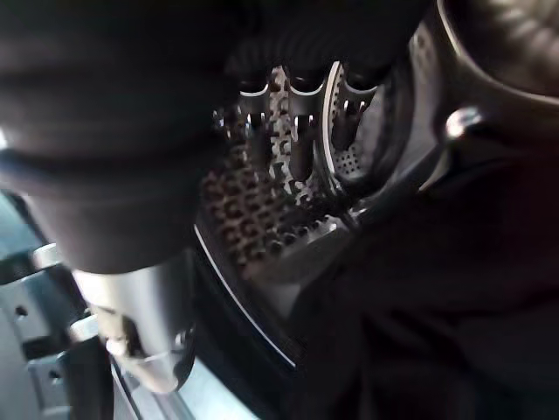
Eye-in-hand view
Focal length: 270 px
### What distance is the spot at 512,318 from the camera at?
0.119 metres.

### What distance is the spot at 102,318 from the camera at?
0.080 metres.

### What distance is the spot at 186,374 from the camera at?
0.095 metres.

### What distance is the spot at 167,199 from the camera at?
0.063 metres.

### What distance is the spot at 552,159 from the camera at?
0.160 metres.

### What distance is the spot at 306,96 from the camera at?
0.126 metres.

### i need the depth for the spot at 152,319
0.080 metres.

